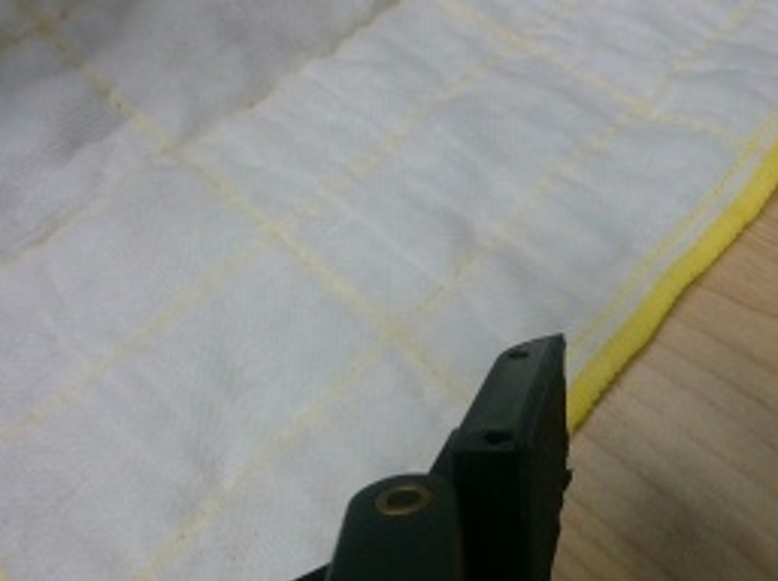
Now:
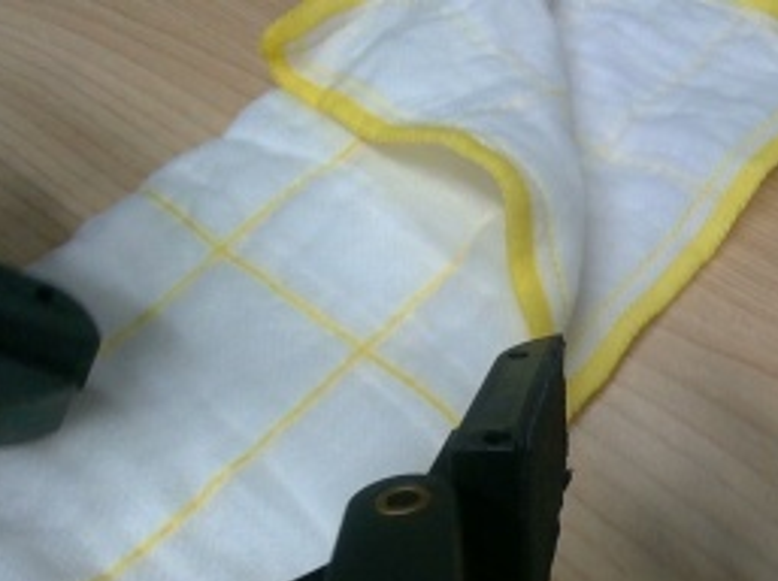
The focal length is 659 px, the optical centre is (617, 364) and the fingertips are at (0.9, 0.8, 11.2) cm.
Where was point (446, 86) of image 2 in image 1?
[482, 41]
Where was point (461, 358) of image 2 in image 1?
[501, 322]
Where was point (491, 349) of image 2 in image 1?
[532, 310]
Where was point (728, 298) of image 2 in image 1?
[772, 258]
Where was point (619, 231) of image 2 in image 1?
[660, 189]
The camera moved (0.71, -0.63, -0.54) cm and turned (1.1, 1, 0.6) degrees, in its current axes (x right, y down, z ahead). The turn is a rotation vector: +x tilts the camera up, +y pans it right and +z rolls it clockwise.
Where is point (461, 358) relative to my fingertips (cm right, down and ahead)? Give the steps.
Match in image 1: (501, 322)
Lens distortion: small
With the camera's turn undone = (501, 322) rotated by (-1.1, -1, -0.6) degrees = (489, 336)
Shift in x = 489 - 461 = 28 px
Pixels from centre = 489 - 617 = -128 px
Depth = (focal length · move right - pixels from centre · move ahead) / shift = (659 · 0.71 - (-128) · (-0.54)) / 28 = (467.89 - 69.12) / 28 = 398.77 / 28 = 14.2 cm
Right of the camera = (x - centre x) · depth / focal length = (461 - 617) · 14.2 / 659 = -3.4 cm
Down from the camera = (y - centre y) · depth / focal length = (358 - 364) · 14.2 / 659 = -0.1 cm
From the fingertips = (right, down, depth) - fingertips = (-3.4, -0.1, 14.2) - (0.9, 0.8, 11.2) = (-4.3, -0.9, 3.0) cm
Between the fingers? no
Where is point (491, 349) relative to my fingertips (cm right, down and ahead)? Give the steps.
Match in image 1: (532, 310)
Lens distortion: small
With the camera's turn undone = (532, 310) rotated by (-1.1, -1, -0.6) degrees = (520, 324)
Shift in x = 520 - 491 = 29 px
Pixels from centre = 520 - 617 = -97 px
Depth = (focal length · move right - pixels from centre · move ahead) / shift = (659 · 0.71 - (-97) · (-0.54)) / 29 = (467.89 - 52.38) / 29 = 415.51 / 29 = 14.3 cm
Right of the camera = (x - centre x) · depth / focal length = (491 - 617) · 14.3 / 659 = -2.7 cm
Down from the camera = (y - centre y) · depth / focal length = (349 - 364) · 14.3 / 659 = -0.3 cm
From the fingertips = (right, down, depth) - fingertips = (-2.7, -0.3, 14.3) - (0.9, 0.8, 11.2) = (-3.6, -1.1, 3.1) cm
Between the fingers? no
